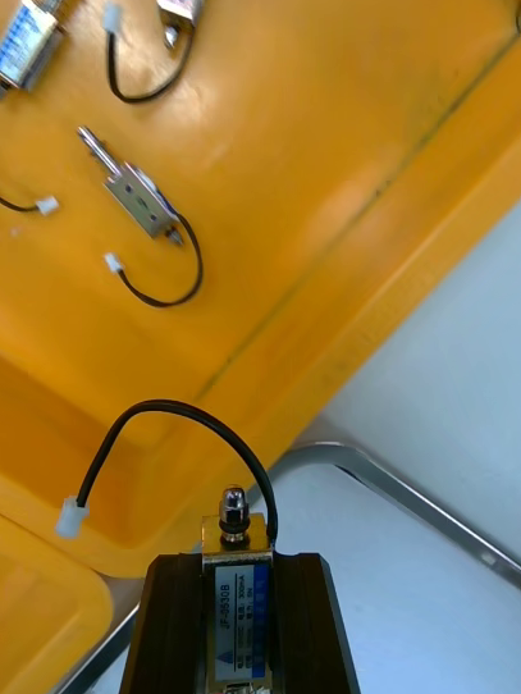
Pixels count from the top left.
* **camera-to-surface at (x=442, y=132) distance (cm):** 21.7
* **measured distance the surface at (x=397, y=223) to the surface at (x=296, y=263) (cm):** 5.4
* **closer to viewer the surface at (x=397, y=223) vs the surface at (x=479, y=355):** surface at (x=397, y=223)
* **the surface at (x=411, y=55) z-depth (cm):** 21.1
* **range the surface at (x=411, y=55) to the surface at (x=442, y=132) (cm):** 3.5
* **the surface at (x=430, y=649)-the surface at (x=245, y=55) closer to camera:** surface at (x=245, y=55)
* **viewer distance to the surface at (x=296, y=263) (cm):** 23.6
